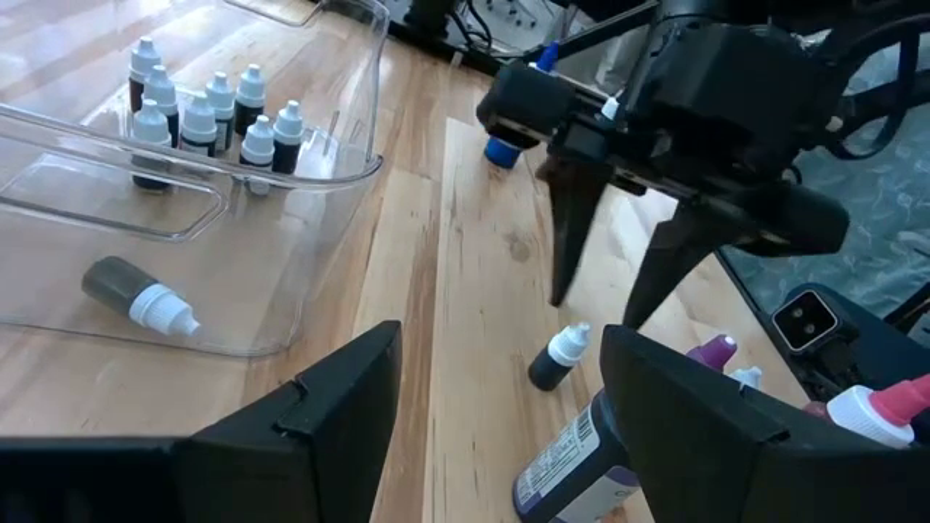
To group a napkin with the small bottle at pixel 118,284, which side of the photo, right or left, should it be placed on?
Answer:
Left
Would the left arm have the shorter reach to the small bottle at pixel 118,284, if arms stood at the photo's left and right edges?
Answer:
Yes
